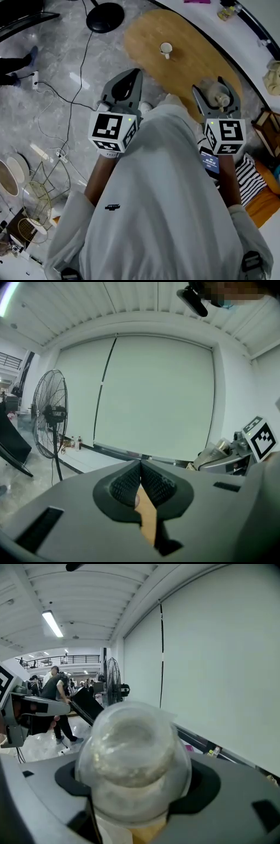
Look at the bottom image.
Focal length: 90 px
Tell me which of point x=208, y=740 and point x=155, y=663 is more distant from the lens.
Point x=155, y=663
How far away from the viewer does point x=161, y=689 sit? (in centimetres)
133.3 centimeters
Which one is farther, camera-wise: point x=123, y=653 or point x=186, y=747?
Point x=123, y=653
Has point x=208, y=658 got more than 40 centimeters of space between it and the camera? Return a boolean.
True
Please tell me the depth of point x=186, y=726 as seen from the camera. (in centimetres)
100.3 centimeters
